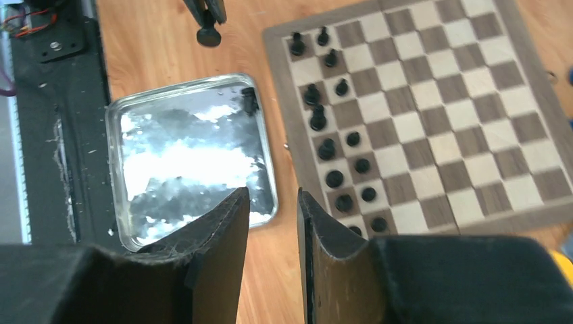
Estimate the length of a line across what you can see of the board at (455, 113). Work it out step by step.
Actual span ≈ 28.5 cm
Edge pixels: (290, 151), (552, 91)
Apparent span = √((552 - 290)² + (151 - 91)²) = 269 px
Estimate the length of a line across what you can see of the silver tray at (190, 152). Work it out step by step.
Actual span ≈ 19.5 cm
Edge pixels: (111, 176), (268, 144)
Apparent span = √((268 - 111)² + (176 - 144)²) = 160 px
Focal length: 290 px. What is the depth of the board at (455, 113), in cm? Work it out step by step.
Distance from the camera = focal length · actual span / apparent span = 290 · 28.5 / 269 = 30.7 cm
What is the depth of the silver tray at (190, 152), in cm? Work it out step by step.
Distance from the camera = focal length · actual span / apparent span = 290 · 19.5 / 160 = 35.3 cm
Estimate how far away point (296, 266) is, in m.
0.318
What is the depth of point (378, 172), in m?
0.304
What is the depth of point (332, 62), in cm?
32.5
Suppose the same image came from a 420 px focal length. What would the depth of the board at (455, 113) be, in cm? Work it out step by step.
Distance from the camera = focal length · actual span / apparent span = 420 · 28.5 / 269 = 44.5 cm
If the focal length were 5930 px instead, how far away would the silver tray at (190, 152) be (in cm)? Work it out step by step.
Distance from the camera = focal length · actual span / apparent span = 5930 · 19.5 / 160 = 722.7 cm
